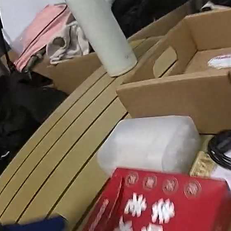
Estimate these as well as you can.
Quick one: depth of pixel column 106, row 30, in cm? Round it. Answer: Approximately 44 centimeters.
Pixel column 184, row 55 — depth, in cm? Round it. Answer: Looks like 38 centimeters.
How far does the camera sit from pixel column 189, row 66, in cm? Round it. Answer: Around 37 centimeters.
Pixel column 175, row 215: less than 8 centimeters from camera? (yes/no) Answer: no
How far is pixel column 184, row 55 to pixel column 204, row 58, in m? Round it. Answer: I get 0.03 meters.
